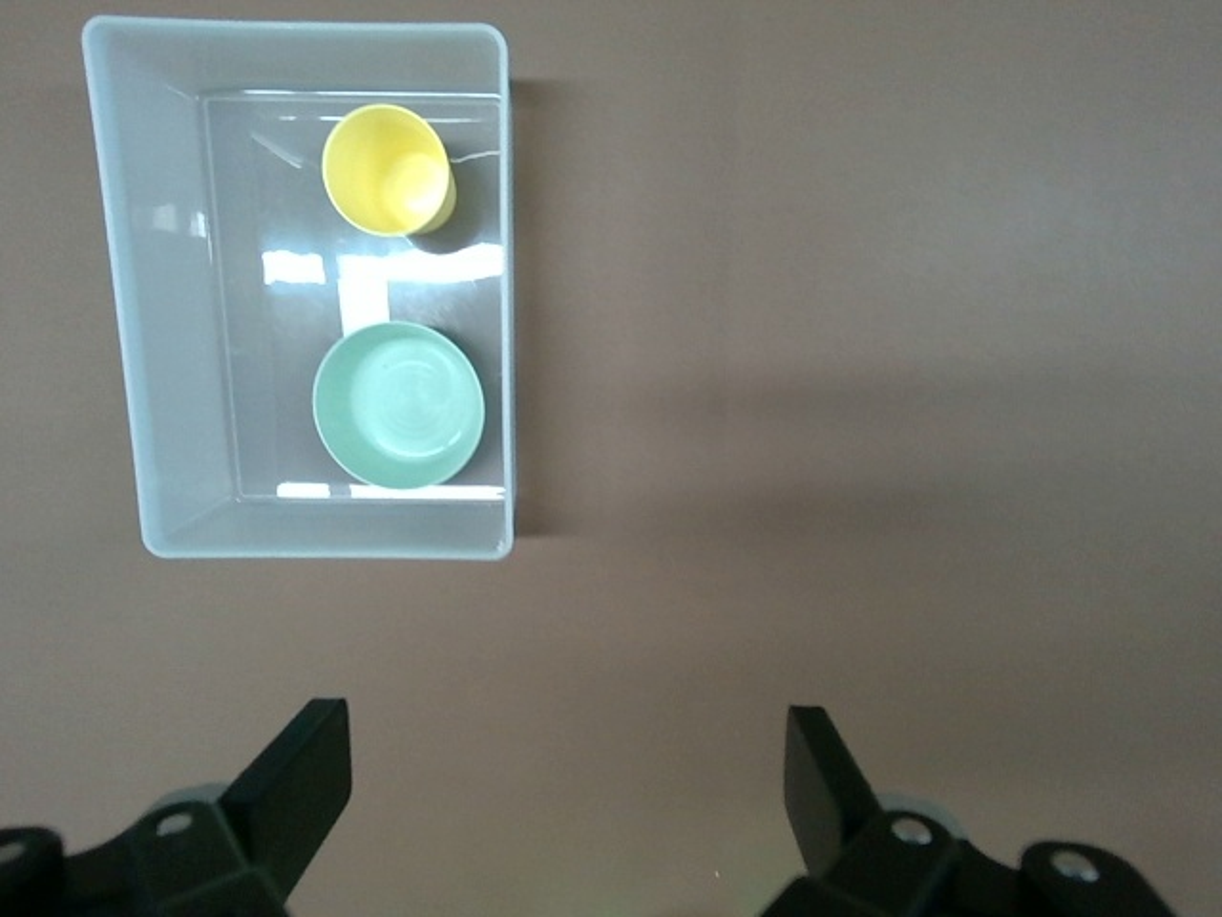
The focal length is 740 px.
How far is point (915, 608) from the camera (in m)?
0.60
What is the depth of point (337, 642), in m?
0.60
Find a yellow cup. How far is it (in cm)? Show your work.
Position in the image: (388, 176)
Opposite edges: (376, 106), (397, 234)
Size in the image = sqrt((397 - 376)**2 + (234 - 106)**2) = 130 px
Real size ~ 9.0 cm
Distance = focal length * real size / size in the image = 740 * 9.0 / 130 = 51.2 cm
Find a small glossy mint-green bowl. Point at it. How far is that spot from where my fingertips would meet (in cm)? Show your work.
Where the fingertips would meet: pixel (570, 746), depth ~ 16.4 cm
Small glossy mint-green bowl: pixel (396, 386), depth ~ 56.1 cm
Forward = object depth - fingertip depth = 56.1 - 16.4 = 39.7 cm
Right of the fingertips ~ -15.7 cm
Down from the fingertips ~ -12.3 cm
Straight-line distance = sqrt(forward**2 + right**2 + down**2) = sqrt(39.7**2 + (-15.7)**2 + (-12.3)**2) = 44.4 cm
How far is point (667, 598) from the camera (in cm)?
59.9
